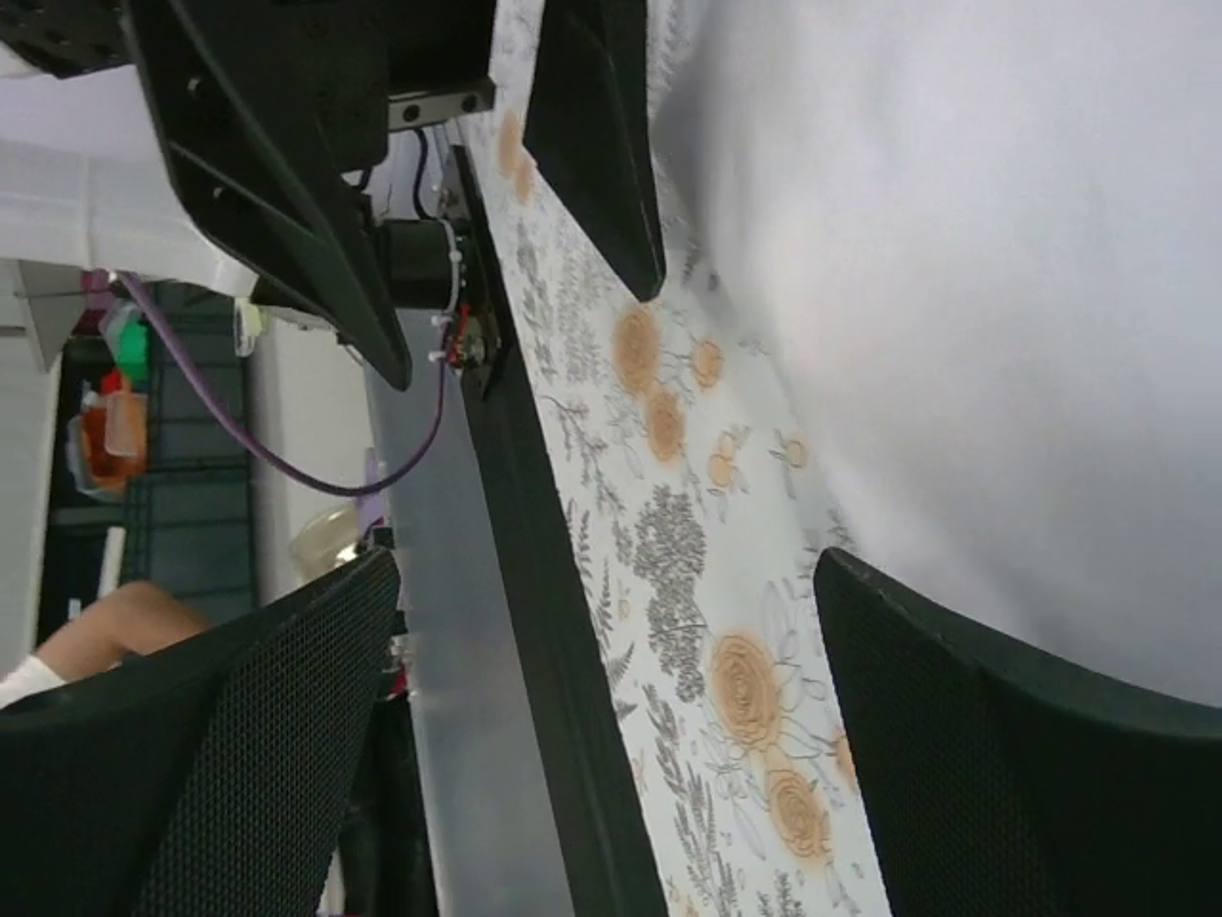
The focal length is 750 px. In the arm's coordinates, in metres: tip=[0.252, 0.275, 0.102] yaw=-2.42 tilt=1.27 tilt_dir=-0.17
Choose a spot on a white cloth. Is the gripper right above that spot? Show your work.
White cloth: pixel (957, 199)
Going straight down, the gripper lands at: (906, 539)
Gap right in the picture: about 0.020 m
Gap up in the picture: about 0.077 m
Picture right, in the arm's axes = (cos(yaw), sin(yaw)) = (cos(-2.42), sin(-2.42)) = (-0.751, -0.661)
Picture up, in the arm's axes = (-sin(yaw), cos(yaw)) = (0.661, -0.751)
Move = gap right * picture right + gap up * picture up = 0.020 * (-0.751, -0.661) + 0.077 * (0.661, -0.751) = (0.036, -0.071) m
Goal = tip + move = (0.252, 0.275) + (0.036, -0.071) = (0.288, 0.204) m
Distance to move = sqrt(0.036^2 + (-0.071)^2) = 0.080 m
Lined up (within 0.02 m)? 0.080 >= 0.02, so no
